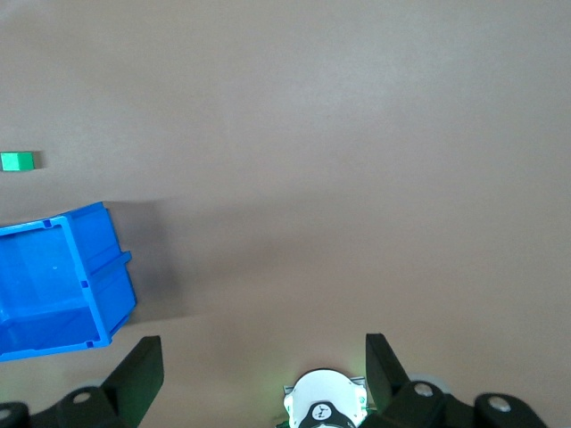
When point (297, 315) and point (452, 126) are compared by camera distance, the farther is point (297, 315).
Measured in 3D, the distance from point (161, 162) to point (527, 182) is 0.71m.
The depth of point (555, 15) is 0.58m.
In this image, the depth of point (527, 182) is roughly 0.65m.
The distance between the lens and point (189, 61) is 0.64m.
